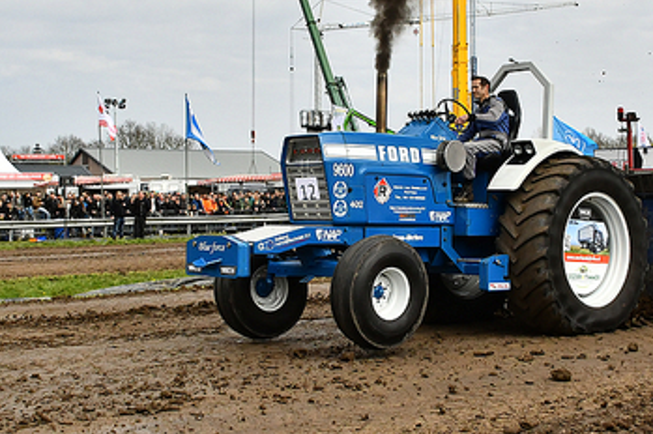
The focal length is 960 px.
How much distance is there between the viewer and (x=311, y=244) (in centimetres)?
820

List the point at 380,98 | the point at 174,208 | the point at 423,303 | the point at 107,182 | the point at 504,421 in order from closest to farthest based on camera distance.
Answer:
the point at 504,421 < the point at 423,303 < the point at 380,98 < the point at 174,208 < the point at 107,182

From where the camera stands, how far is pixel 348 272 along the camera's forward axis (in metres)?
7.46

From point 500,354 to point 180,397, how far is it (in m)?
2.88

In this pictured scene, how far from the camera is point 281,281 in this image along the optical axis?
29.1ft

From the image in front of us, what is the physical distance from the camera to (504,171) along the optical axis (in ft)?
29.2

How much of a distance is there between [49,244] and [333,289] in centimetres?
2142

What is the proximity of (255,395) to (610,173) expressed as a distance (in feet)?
14.8

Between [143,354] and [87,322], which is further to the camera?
[87,322]

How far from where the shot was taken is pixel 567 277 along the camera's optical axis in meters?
8.97

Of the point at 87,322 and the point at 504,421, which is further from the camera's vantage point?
the point at 87,322

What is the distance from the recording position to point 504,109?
9178 mm

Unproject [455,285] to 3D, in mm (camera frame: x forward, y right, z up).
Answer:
(9846, 1315, -693)

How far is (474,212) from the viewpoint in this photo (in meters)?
8.96

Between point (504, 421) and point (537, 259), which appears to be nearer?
point (504, 421)

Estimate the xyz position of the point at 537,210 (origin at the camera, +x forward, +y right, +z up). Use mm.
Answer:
(8613, 1891, 60)

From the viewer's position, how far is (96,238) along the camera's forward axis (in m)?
30.3

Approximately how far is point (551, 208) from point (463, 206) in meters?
0.82

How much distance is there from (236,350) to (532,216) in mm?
2876

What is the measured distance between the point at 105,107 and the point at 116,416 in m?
44.7

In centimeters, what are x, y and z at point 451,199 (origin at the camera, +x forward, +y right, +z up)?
(900, 117, 17)

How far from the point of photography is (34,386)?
277 inches

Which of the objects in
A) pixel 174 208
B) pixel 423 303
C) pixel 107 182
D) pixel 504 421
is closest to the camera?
pixel 504 421
